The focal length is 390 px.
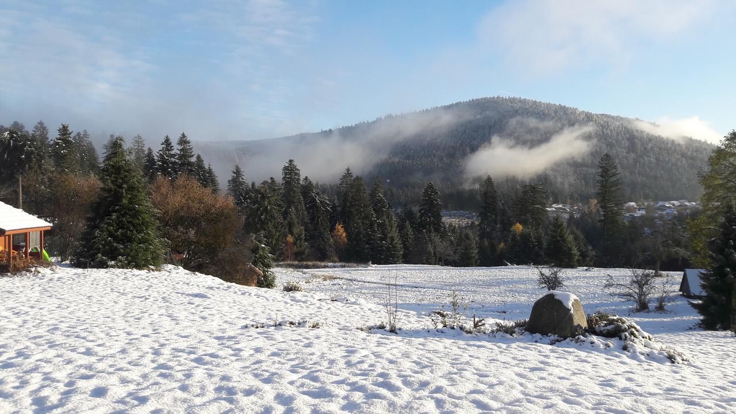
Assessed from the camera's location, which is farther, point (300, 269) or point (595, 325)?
point (300, 269)

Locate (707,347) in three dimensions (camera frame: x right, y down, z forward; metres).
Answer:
(9.66, 4.00, 11.09)

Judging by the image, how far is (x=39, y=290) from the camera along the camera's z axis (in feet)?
40.3

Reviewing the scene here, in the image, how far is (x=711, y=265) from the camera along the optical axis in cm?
1546

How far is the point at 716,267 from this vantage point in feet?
49.7

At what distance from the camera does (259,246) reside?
25453 millimetres

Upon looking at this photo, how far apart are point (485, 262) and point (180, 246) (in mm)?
44112

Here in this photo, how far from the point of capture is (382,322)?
10.1m

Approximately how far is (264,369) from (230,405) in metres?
1.29

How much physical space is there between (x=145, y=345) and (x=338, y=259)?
53741 mm

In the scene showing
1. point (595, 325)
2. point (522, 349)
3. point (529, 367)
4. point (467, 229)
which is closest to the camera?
point (529, 367)

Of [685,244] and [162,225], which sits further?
[685,244]

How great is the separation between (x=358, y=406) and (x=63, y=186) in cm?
3727

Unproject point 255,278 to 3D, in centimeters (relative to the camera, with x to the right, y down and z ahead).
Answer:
(-666, 421, 2312)

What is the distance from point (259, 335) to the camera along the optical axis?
7.77m

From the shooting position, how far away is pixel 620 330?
8.52 meters

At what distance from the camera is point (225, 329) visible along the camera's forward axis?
326 inches

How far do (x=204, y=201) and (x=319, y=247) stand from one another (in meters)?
36.0

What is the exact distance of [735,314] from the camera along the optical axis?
1483 cm

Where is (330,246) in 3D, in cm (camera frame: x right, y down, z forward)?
(-569, 605, 5991)

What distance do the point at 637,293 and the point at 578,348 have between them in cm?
1564

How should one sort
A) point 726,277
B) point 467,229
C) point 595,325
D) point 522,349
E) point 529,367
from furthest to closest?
1. point 467,229
2. point 726,277
3. point 595,325
4. point 522,349
5. point 529,367

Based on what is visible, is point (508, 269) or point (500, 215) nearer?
point (508, 269)
